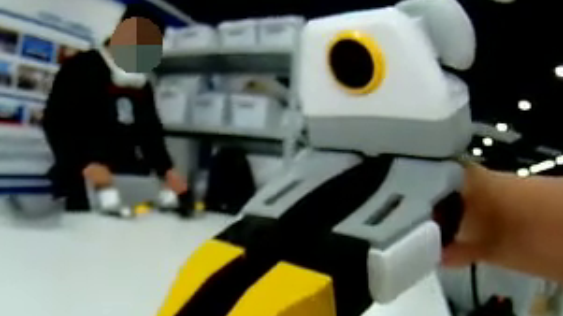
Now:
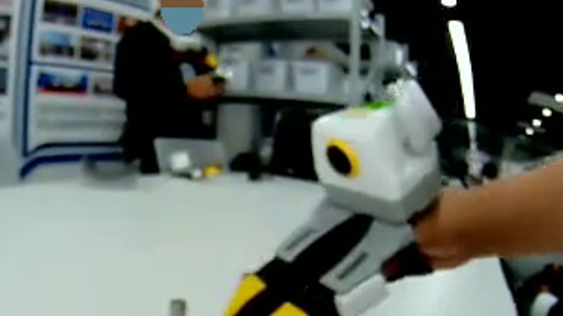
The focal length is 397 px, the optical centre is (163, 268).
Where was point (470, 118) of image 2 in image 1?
hidden
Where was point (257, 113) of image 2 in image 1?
[193, 147]
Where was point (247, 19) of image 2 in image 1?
[188, 51]
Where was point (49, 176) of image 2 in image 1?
out of view
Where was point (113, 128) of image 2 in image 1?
[46, 161]
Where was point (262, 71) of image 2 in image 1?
[200, 105]
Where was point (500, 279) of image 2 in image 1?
[444, 313]
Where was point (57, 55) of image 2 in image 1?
out of view
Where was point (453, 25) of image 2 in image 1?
hidden
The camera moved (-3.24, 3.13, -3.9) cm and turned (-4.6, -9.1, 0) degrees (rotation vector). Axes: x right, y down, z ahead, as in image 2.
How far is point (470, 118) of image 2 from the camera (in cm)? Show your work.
Match in image 1: hidden, so can't triangulate
Estimated depth ≈ 302.0 cm
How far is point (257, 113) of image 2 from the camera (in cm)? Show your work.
Match in image 1: (193, 147)
Lens distortion: too large to triangulate
Estimated depth ≈ 328.9 cm
